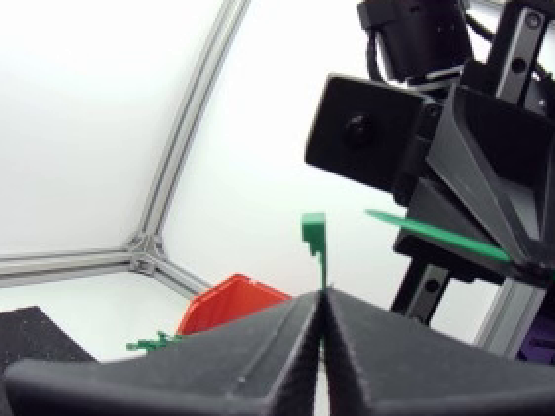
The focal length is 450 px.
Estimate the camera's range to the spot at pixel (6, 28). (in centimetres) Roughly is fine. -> I'd estimate 51 cm.
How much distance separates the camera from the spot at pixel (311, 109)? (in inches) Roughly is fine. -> It's 33 in away.
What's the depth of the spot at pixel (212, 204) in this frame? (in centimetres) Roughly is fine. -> That's 92 cm.
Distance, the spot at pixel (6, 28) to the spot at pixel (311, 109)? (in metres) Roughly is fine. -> About 0.56 m apart.
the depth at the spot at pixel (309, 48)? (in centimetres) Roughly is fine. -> Maybe 85 cm.
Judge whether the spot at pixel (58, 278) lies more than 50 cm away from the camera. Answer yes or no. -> Yes.
